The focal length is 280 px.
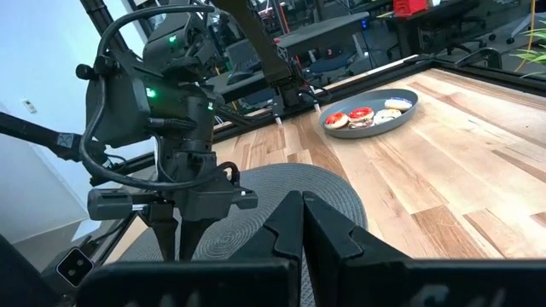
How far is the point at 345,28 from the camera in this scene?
3.613 feet

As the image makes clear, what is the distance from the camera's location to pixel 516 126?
1.225ft

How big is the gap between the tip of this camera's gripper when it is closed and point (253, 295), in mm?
75

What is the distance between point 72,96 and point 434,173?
10.514 ft

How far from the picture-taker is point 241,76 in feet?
3.970

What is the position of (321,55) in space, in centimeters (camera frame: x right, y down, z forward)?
(52.9, -120.0, 333.6)

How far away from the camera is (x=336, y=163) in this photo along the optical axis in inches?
17.75

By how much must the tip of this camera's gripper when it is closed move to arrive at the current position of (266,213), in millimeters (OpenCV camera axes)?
(-26, 64, 283)

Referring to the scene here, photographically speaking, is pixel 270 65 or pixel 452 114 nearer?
pixel 452 114

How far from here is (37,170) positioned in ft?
8.163

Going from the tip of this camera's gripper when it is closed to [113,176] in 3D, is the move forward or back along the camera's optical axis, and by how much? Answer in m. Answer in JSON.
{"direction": "forward", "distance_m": 0.124}

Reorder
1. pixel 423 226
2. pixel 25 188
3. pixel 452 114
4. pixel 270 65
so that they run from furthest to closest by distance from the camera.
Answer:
1. pixel 25 188
2. pixel 270 65
3. pixel 452 114
4. pixel 423 226

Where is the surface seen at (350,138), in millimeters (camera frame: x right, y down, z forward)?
(134, -31, 511)

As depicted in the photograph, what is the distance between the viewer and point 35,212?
8.676 ft

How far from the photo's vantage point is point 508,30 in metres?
3.189

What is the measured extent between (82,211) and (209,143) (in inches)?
121.84

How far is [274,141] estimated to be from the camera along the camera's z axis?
630 mm

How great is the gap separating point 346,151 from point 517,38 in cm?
368.0

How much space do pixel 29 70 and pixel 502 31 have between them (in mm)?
4894

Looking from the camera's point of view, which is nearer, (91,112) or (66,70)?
(91,112)

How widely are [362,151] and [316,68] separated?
2.887 m

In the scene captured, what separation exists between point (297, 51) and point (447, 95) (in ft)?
2.092

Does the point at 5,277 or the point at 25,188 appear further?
the point at 25,188

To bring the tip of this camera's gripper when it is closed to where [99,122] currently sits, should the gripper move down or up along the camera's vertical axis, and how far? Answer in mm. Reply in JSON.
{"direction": "up", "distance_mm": 46}

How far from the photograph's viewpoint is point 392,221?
30.3cm

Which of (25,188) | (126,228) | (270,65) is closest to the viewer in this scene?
(126,228)

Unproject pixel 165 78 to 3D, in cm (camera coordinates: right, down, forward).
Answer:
(-11.0, -7.5, 27.0)
